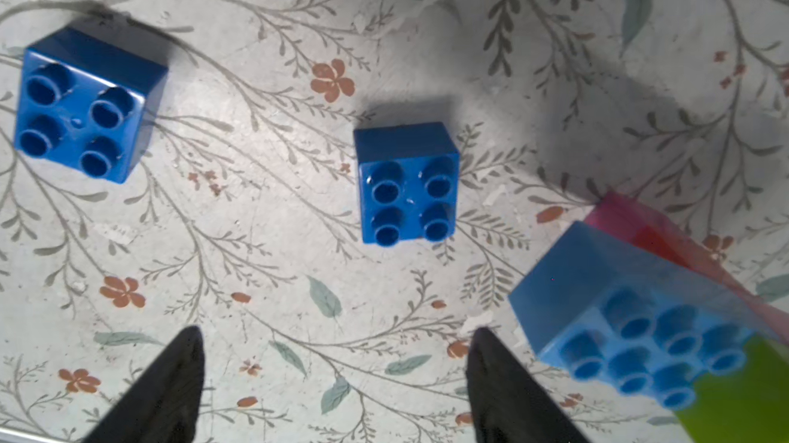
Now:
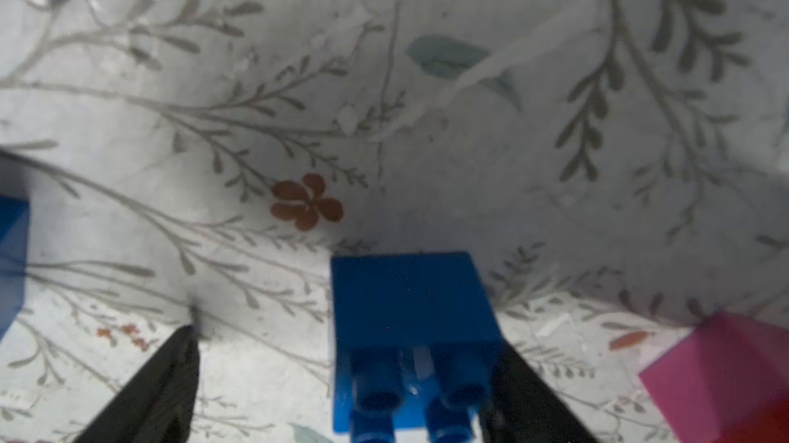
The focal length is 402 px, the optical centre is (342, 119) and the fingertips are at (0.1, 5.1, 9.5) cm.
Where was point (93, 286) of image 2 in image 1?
[193, 136]
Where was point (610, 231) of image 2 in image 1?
[525, 116]
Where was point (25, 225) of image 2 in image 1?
[163, 84]
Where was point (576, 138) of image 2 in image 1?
[495, 44]
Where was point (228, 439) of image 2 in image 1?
[262, 288]
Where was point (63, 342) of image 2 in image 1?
[164, 184]
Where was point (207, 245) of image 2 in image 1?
[269, 108]
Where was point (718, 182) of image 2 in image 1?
[589, 82]
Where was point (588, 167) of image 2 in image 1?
[505, 65]
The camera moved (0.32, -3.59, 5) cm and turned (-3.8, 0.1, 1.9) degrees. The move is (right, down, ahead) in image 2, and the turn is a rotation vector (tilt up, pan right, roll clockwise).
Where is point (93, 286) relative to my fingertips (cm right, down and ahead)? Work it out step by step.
In image 1: (193, 136)
Lens distortion: small
Corrected for the turn = (193, 136) rotated by (3.8, -0.1, -1.9) degrees = (193, 114)
Disparity in y = 114 − 286 = -172 px
Pixels from centre = 114 − 119 = -5 px
Depth = (focal length × move down − pixels from centre × move ahead) ÷ disparity = (402 × (-3.59) − (-5) × 5) ÷ (-172) = (-1443.18 − (-25)) ÷ (-172) = -1418.18 ÷ (-172) = 8.2 cm
Right of the camera ≈ -5.1 cm
Down from the camera ≈ 3.2 cm
Offset = (right, down, depth) − fingertips = (-5.1, 3.2, 8.2) − (0.1, 5.1, 9.5) = (-5.2, -1.9, -1.3) cm
Between the fingers? no
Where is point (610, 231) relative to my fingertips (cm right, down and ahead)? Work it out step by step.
In image 1: (525, 116)
Lens distortion: small
Corrected for the turn = (525, 116) rotated by (3.8, -0.1, -1.9) degrees = (524, 83)
Disparity in y = 83 − 231 = -148 px
Pixels from centre = 83 − 119 = -36 px
Depth = (focal length × move down − pixels from centre × move ahead) ÷ disparity = (402 × (-3.59) − (-36) × 5) ÷ (-148) = (-1443.18 − (-180)) ÷ (-148) = -1263.18 ÷ (-148) = 8.5 cm
Right of the camera ≈ 5.7 cm
Down from the camera ≈ 2.2 cm
Offset = (right, down, depth) − fingertips = (5.7, 2.2, 8.5) − (0.1, 5.1, 9.5) = (5.6, -2.9, -1.0) cm
Between the fingers? no
